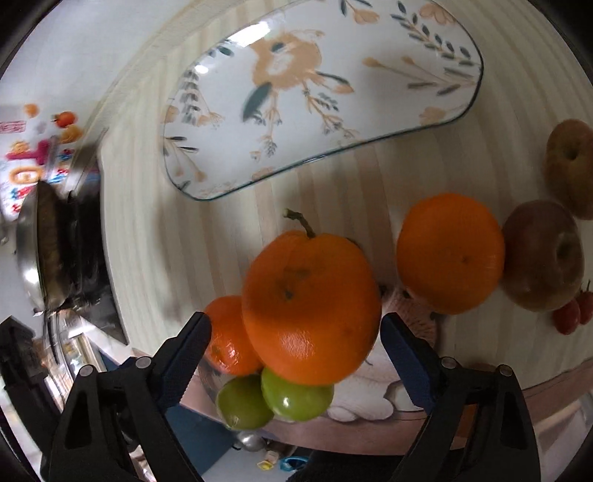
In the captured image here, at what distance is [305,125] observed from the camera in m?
0.137

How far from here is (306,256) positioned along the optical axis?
0.336 ft

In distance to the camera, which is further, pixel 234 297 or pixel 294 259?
pixel 234 297

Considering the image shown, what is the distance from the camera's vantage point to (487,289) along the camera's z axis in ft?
0.254

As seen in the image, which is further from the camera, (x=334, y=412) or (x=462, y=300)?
(x=334, y=412)

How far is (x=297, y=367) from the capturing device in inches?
3.75

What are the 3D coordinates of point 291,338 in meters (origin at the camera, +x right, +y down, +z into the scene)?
(-0.001, 0.036, 0.093)

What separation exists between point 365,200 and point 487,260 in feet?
0.267

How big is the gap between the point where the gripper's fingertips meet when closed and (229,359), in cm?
6.3

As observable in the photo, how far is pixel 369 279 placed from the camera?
0.103m

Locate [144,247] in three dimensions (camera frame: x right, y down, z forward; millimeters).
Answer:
(-192, -6, 250)

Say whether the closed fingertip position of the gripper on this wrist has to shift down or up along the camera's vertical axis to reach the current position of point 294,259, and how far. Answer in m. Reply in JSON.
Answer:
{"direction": "up", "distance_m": 0.033}

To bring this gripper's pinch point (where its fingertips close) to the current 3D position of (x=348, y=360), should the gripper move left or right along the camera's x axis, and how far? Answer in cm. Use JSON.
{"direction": "right", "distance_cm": 2.3}

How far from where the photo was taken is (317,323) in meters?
0.090

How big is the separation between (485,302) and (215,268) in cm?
21.3

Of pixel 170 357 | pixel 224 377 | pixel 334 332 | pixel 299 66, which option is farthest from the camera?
pixel 224 377

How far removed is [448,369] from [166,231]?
262 mm

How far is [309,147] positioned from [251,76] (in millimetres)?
92

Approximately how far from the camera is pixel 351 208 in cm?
14.0

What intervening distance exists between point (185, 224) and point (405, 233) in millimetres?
193

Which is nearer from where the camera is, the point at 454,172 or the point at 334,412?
the point at 454,172

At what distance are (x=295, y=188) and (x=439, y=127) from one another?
10.6 centimetres

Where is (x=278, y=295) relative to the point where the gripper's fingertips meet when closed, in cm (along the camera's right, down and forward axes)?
(-0.8, -1.8, -3.1)

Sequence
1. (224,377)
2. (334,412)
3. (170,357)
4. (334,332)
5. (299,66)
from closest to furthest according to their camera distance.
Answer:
(170,357)
(334,332)
(299,66)
(334,412)
(224,377)

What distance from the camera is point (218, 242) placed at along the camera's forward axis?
0.190m

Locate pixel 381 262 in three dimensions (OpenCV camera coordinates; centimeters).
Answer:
(5.4, 0.6, 13.6)

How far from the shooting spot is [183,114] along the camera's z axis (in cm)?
17.3
